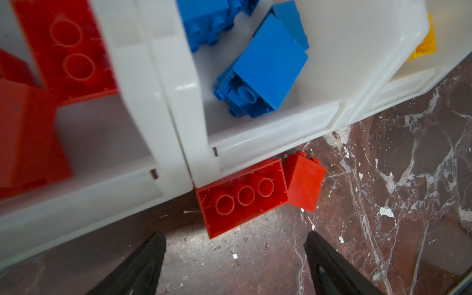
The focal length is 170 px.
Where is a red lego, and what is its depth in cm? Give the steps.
Location: (240, 197)
Edge pixels: (202, 214), (284, 180)
Span in pixels = √((284 − 202)² + (214 − 180)²) = 89 px
True span ≈ 6.3 cm
Depth = focal length × true span ÷ span in pixels = 170 × 6.3 ÷ 89 = 12.0 cm
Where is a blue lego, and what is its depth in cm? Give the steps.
Location: (253, 85)
Edge pixels: (240, 55), (287, 93)
Span in pixels = √((287 − 240)² + (93 − 55)²) = 60 px
True span ≈ 3.2 cm
Depth = focal length × true span ÷ span in pixels = 170 × 3.2 ÷ 60 = 9.1 cm
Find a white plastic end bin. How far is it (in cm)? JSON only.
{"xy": [113, 187], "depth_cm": 7.3}
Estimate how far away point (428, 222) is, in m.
0.223
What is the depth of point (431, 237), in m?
0.225
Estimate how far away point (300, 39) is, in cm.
11.5
